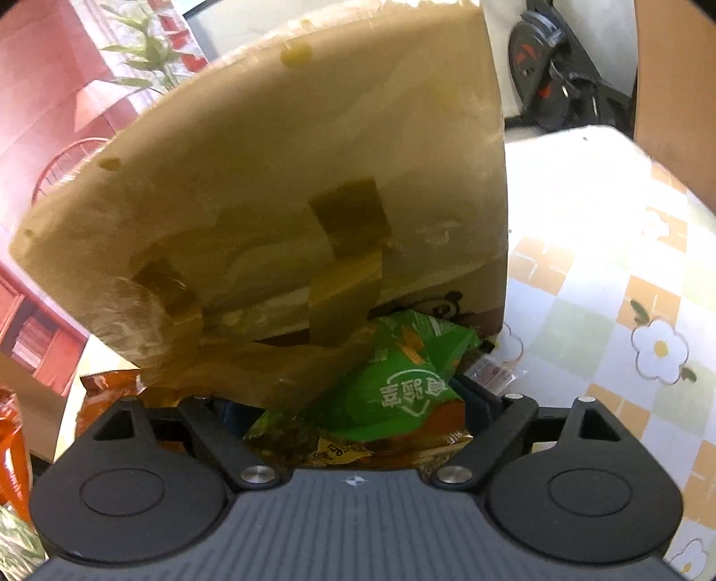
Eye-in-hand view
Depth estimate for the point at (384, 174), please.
12.6 cm.
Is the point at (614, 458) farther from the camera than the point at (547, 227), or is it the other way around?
The point at (547, 227).
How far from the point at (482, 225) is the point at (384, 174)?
5.7 cm.
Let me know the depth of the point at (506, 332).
22.8 cm.
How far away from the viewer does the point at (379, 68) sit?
9.2 cm.
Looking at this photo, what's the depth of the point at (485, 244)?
16.0 cm.
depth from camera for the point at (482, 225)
15.0 cm.
